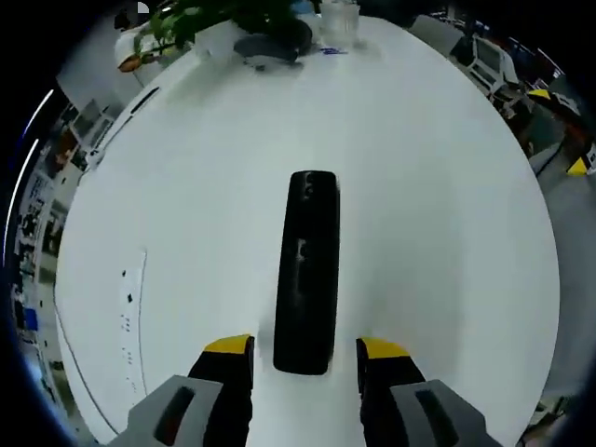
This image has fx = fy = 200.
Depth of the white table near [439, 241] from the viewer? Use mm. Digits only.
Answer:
150
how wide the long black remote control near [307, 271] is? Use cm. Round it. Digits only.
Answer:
4
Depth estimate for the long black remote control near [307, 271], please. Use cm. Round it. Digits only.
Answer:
12
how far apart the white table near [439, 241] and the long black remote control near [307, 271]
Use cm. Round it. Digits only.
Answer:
12
